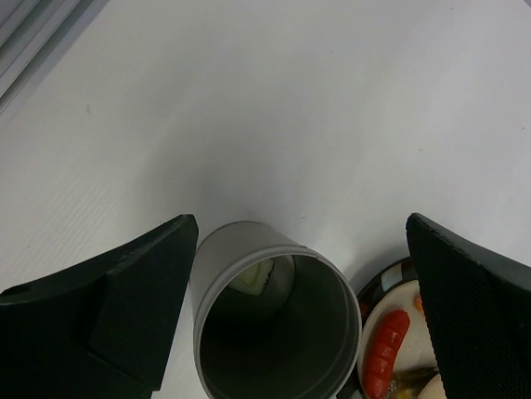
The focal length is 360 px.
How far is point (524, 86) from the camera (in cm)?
47.3
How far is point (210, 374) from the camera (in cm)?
23.1
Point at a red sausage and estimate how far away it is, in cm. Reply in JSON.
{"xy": [391, 331], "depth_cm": 37.8}
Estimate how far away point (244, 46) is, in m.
0.365
